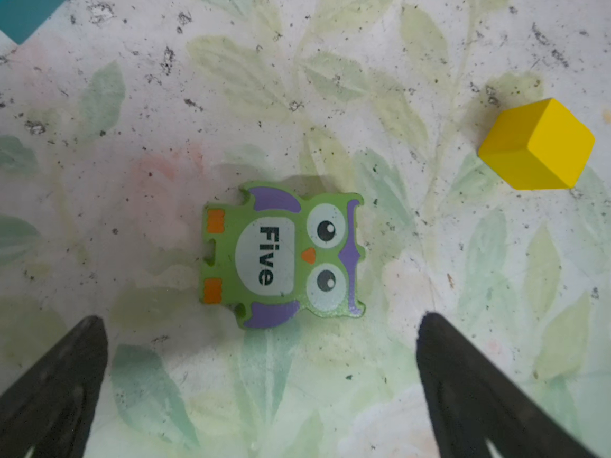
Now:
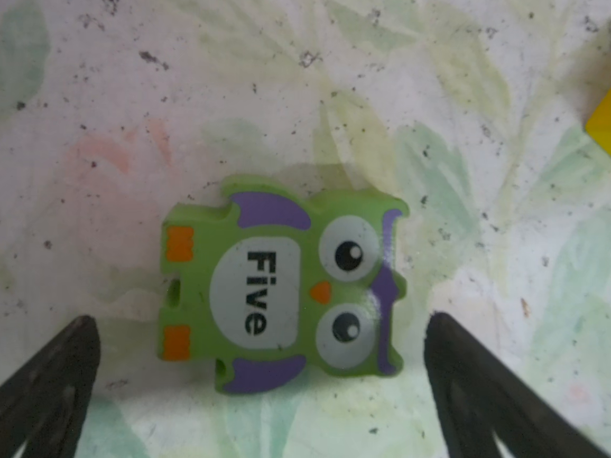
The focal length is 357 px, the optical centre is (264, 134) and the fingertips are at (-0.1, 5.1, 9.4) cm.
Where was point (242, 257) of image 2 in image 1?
[256, 230]
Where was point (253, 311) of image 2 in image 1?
[264, 268]
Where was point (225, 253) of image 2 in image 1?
[245, 228]
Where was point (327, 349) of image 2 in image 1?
[314, 296]
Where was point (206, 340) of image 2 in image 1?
[233, 289]
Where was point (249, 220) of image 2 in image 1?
[261, 205]
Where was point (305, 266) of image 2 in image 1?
[298, 237]
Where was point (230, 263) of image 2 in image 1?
[249, 234]
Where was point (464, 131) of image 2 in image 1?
[399, 155]
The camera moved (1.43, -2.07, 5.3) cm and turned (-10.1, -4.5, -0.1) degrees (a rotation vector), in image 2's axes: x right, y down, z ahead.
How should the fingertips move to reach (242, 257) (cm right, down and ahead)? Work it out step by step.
Same point in image 1: (256, 230)
Lens distortion: small
Corrected for the turn = (256, 230) rotated by (10.1, 4.5, 0.1) degrees = (284, 165)
Parallax in y = 165 - 257 = -92 px
Pixels from centre = 165 - 134 = 31 px
Depth = (focal length * move down - pixels from centre * move ahead) / parallax = (357 * (-2.07) - 31 * 5.3) / (-92) = (-738.99 - 164.3) / (-92) = -903.29 / (-92) = 9.8 cm
Right of the camera ~ -0.6 cm
Down from the camera ~ 3.2 cm
From the fingertips = (right, down, depth) - fingertips = (-0.6, 3.2, 9.8) - (-0.1, 5.1, 9.4) = (-0.5, -1.9, 0.4) cm
Is that point where the fingertips would close? maybe
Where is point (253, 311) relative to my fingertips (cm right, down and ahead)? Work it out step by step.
Same point in image 1: (264, 268)
Lens distortion: small
Corrected for the turn = (264, 268) rotated by (10.1, 4.5, 0.1) degrees = (291, 200)
Parallax in y = 200 - 311 = -111 px
Pixels from centre = 200 - 134 = 66 px
Depth = (focal length * move down - pixels from centre * move ahead) / parallax = (357 * (-2.07) - 66 * 5.3) / (-111) = (-738.99 - 349.8) / (-111) = -1088.79 / (-111) = 9.8 cm
Right of the camera ~ -0.3 cm
Down from the camera ~ 4.6 cm
From the fingertips = (right, down, depth) - fingertips = (-0.3, 4.6, 9.8) - (-0.1, 5.1, 9.4) = (-0.2, -0.5, 0.4) cm
Is that point where the fingertips would close? maybe
